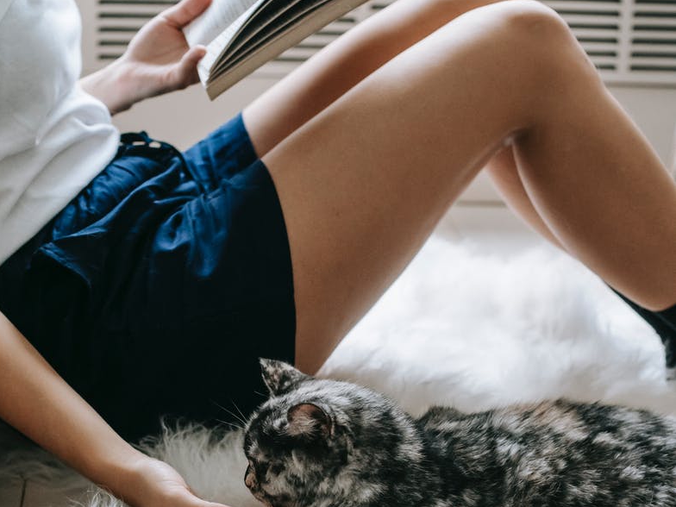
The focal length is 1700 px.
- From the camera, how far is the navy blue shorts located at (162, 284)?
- The camera is 1.45 m from the navy blue shorts located at (162, 284).
